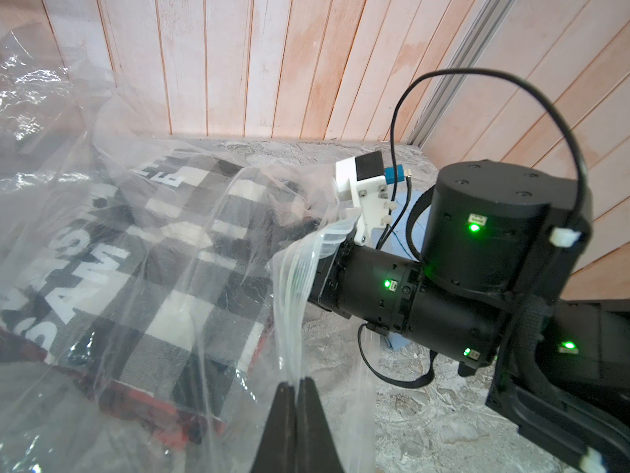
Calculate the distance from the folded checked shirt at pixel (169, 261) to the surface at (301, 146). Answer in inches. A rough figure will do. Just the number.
16
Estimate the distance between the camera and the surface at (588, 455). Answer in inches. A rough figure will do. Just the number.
5
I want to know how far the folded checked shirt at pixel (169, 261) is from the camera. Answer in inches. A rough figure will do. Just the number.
9
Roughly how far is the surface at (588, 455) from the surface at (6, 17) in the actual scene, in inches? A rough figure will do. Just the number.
27
